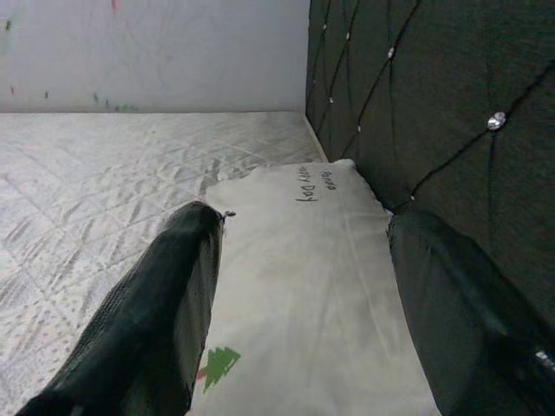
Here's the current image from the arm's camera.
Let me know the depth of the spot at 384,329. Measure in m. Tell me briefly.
0.339m.
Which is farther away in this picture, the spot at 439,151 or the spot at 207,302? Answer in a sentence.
The spot at 439,151 is deeper.
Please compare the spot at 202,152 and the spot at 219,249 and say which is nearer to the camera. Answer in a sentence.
I'd say the spot at 219,249.
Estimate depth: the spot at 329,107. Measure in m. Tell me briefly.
Maybe 1.005m.
